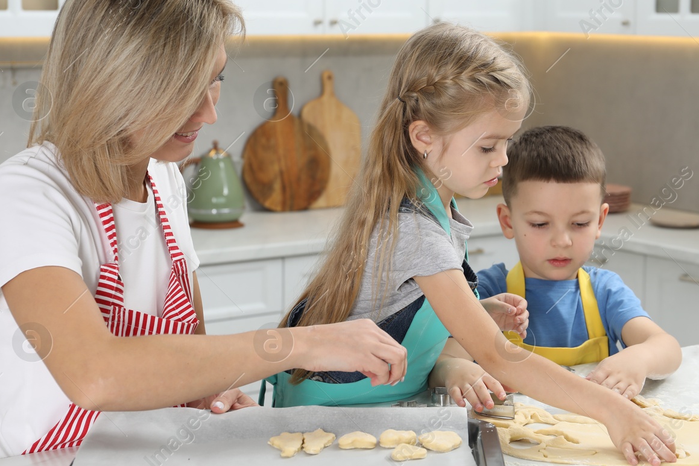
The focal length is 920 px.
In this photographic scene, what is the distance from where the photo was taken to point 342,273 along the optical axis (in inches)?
51.1

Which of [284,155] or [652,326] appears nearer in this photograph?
[652,326]

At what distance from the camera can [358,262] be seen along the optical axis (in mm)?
1286

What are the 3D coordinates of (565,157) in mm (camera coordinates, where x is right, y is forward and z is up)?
(377, 1588, 133)

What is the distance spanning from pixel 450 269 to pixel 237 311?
5.12ft

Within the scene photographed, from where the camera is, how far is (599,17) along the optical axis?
307 cm

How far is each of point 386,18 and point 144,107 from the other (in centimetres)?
205

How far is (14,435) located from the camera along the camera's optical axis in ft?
3.82

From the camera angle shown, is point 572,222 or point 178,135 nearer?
point 178,135

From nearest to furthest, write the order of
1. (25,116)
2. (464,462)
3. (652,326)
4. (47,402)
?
(464,462) → (47,402) → (652,326) → (25,116)

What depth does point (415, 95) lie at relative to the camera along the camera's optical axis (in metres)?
1.35

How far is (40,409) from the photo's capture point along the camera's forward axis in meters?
1.16

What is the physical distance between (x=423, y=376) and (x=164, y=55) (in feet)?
1.91

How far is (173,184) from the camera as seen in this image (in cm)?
147

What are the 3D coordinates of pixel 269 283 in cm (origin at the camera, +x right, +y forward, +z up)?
(-24, 274, -15)

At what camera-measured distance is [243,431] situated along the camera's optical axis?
3.42 feet

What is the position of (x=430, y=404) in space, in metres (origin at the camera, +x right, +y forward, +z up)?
(0.11, 1.26, -0.23)

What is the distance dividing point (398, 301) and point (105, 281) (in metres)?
0.39

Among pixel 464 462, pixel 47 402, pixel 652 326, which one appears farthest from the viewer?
pixel 652 326

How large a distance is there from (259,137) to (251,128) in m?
0.06

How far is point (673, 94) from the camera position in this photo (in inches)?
127

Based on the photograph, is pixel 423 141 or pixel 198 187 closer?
pixel 423 141

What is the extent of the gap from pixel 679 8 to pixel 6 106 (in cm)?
211
